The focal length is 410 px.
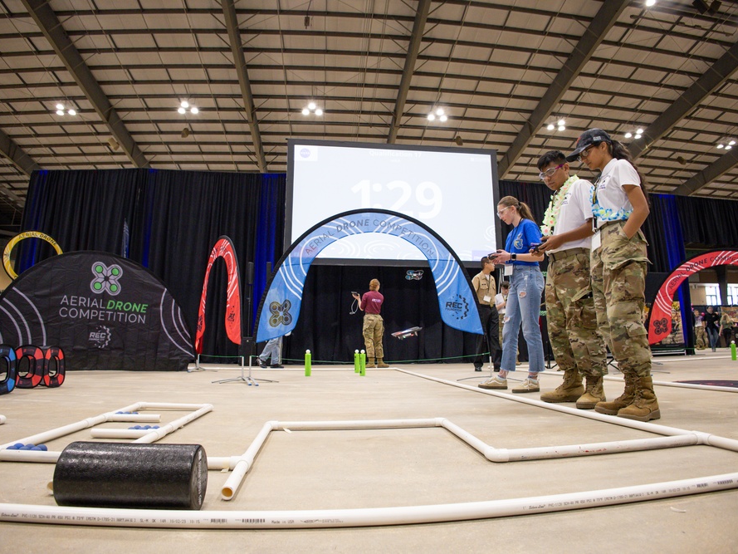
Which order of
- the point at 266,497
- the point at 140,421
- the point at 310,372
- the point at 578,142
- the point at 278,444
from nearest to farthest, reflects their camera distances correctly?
the point at 266,497 < the point at 278,444 < the point at 140,421 < the point at 578,142 < the point at 310,372

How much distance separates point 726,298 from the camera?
17.3 meters

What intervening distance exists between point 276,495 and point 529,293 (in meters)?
2.44

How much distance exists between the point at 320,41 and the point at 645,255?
9162 millimetres

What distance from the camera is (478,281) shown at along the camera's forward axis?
5851mm

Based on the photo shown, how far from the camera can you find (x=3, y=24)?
8.43 m

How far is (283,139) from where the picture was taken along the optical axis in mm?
11886

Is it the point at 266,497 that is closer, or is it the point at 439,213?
the point at 266,497

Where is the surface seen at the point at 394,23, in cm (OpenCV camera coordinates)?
(55, -554, 894)

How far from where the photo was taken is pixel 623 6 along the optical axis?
26.8 ft

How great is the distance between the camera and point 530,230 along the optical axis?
3.04 m

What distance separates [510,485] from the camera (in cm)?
108

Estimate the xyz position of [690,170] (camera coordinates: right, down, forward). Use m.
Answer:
(10.99, -3.64, 14.29)

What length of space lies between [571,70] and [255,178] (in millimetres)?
7898

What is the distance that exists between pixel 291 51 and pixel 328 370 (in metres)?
7.32

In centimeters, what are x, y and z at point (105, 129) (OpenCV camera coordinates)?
(-758, -421, 1148)

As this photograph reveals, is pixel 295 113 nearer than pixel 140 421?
No

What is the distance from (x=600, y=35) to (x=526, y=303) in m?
8.66

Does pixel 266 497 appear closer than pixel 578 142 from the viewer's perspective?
Yes

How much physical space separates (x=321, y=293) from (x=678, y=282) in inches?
262

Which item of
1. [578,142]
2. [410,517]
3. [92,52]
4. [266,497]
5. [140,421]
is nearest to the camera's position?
[410,517]

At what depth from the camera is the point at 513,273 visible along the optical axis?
10.1 feet

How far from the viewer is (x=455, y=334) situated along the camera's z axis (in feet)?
31.5
